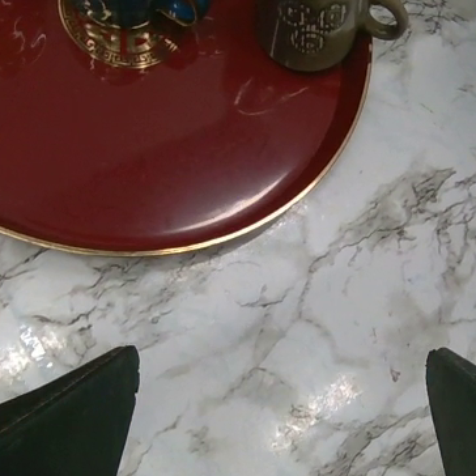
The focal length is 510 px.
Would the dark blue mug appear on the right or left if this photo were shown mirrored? right
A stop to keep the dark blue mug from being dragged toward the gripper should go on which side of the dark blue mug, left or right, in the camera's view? right
